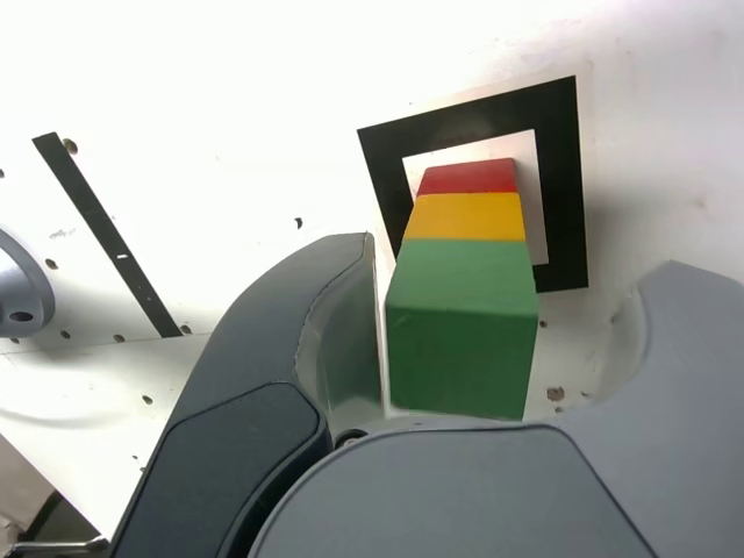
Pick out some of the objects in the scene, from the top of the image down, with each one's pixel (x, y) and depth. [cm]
red block: [491, 174], 19.5 cm
yellow block: [489, 216], 15.8 cm

